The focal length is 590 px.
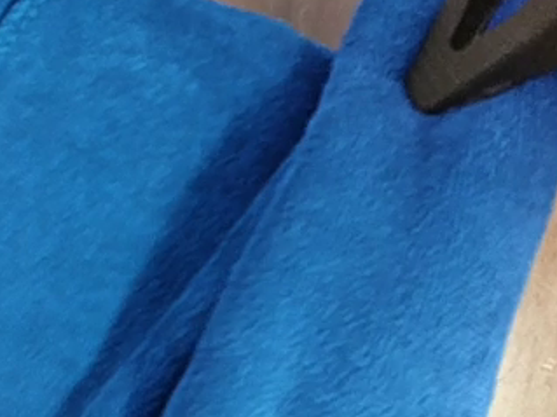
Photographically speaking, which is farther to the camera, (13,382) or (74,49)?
(74,49)

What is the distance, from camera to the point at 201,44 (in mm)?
157

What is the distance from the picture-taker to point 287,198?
0.121 meters

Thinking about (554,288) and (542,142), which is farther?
(554,288)

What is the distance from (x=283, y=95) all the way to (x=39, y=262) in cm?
7.7

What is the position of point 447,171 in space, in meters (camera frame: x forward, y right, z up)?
(0.118, 0.035, 0.008)

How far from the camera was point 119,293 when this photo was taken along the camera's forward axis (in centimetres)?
12.8

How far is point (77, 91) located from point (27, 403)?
3.10 inches

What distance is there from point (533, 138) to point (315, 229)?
0.163 ft

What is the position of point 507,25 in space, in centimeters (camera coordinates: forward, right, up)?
(10.8, 4.6, 3.6)

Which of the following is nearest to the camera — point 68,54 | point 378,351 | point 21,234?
point 378,351

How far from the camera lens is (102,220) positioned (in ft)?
0.435

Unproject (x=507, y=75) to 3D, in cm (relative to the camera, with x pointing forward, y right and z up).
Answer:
(11.0, 4.6, 2.6)

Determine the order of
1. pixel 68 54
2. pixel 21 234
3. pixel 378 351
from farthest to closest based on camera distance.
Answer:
1. pixel 68 54
2. pixel 21 234
3. pixel 378 351

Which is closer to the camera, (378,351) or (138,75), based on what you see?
(378,351)

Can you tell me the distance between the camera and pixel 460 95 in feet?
0.383

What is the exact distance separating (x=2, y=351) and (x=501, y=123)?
0.385ft

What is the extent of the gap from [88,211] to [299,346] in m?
0.061

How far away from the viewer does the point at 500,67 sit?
10.9cm

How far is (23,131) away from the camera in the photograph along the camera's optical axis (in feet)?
0.444

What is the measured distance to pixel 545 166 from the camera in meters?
0.115

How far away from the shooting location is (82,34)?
5.88 inches

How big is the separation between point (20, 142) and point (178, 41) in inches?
2.04
